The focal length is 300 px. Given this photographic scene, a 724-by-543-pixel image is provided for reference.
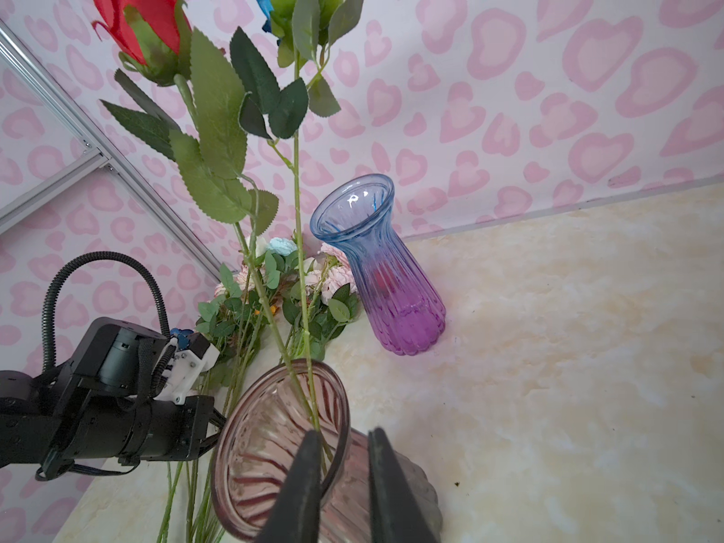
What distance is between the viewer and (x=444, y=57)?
42.4 cm

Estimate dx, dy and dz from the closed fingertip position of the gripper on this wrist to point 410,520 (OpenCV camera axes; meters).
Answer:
(0.017, -0.005, -0.033)

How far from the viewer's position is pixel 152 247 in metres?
0.752

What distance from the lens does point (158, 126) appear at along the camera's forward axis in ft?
0.555

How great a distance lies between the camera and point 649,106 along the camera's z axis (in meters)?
0.410

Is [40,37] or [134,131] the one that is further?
[40,37]

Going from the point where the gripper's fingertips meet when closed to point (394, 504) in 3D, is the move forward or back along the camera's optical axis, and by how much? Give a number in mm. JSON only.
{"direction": "back", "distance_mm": 30}

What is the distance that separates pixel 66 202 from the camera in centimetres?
60.6

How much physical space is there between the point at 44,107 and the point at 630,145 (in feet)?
3.448

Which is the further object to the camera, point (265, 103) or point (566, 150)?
point (566, 150)

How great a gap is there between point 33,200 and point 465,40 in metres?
0.790

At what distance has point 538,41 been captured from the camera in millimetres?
392

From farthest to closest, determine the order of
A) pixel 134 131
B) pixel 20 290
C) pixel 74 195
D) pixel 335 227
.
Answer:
1. pixel 74 195
2. pixel 20 290
3. pixel 335 227
4. pixel 134 131

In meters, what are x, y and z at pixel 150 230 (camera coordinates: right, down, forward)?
(-0.551, -0.100, 0.751)

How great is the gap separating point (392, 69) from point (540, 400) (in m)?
0.443

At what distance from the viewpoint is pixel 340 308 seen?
499 millimetres

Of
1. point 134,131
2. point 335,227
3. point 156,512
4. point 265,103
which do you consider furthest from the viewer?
point 156,512

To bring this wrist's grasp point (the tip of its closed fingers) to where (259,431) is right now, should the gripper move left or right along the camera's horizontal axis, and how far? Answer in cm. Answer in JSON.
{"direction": "left", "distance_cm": 6.5}

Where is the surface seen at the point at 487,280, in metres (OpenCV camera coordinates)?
(0.183, 0.013, 0.464)

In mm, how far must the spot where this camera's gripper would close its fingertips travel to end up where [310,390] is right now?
118

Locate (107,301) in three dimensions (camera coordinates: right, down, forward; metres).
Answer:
(-0.583, 0.064, 0.655)

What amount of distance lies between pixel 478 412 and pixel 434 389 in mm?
55

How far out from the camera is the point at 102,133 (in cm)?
65.0

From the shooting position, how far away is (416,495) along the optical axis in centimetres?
27.3

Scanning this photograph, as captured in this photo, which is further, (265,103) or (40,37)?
(40,37)

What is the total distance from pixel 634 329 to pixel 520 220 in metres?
0.223

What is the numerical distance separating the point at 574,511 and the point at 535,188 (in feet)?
1.357
